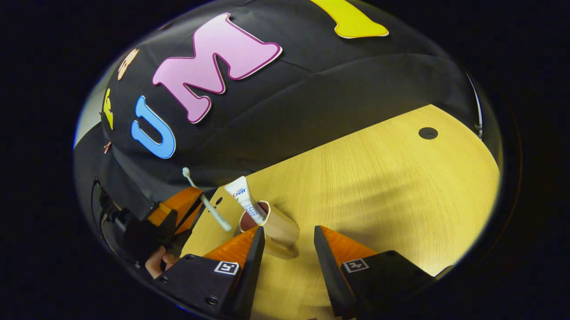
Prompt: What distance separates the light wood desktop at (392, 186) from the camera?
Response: Roughly 7.8 inches

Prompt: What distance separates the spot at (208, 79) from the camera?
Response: Roughly 11.4 inches

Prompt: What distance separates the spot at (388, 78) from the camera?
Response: Roughly 9.5 inches

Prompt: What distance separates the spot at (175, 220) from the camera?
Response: Roughly 6.7 inches

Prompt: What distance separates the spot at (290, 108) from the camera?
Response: Roughly 14.1 inches

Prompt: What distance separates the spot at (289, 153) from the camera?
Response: Roughly 19.7 inches

